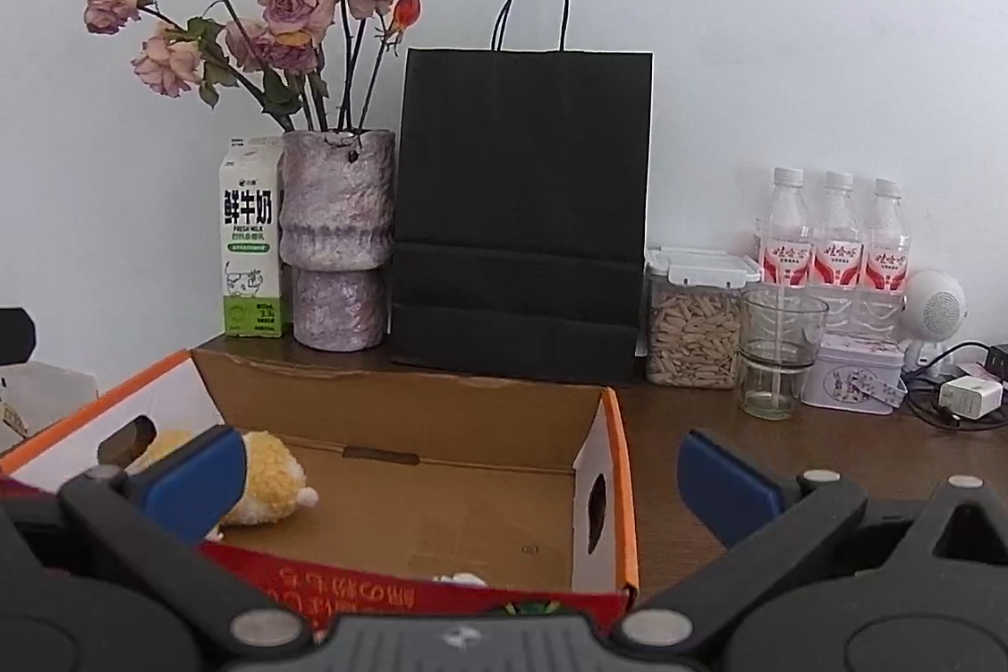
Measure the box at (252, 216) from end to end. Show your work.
Physical span ≈ 22.9 cm
Opposite edges: (250, 140), (256, 336)
Apparent span = √((256 - 250)² + (336 - 140)²) = 196 px
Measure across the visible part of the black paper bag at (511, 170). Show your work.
Physical span ≈ 24.6 cm
Opposite edges: (399, 165), (646, 176)
Apparent span = √((646 - 399)² + (176 - 165)²) = 247 px
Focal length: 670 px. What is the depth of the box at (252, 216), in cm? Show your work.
Distance from the camera = focal length · physical span / apparent span = 670 · 22.9 / 196 = 78.3 cm
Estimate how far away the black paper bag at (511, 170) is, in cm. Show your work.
Distance from the camera = focal length · physical span / apparent span = 670 · 24.6 / 247 = 66.7 cm
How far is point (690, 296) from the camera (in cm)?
62.0
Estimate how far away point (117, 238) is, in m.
0.91
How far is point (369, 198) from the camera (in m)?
0.69
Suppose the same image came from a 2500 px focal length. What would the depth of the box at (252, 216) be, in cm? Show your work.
Distance from the camera = focal length · physical span / apparent span = 2500 · 22.9 / 196 = 292.1 cm
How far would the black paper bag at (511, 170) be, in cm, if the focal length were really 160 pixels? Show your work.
Distance from the camera = focal length · physical span / apparent span = 160 · 24.6 / 247 = 15.9 cm
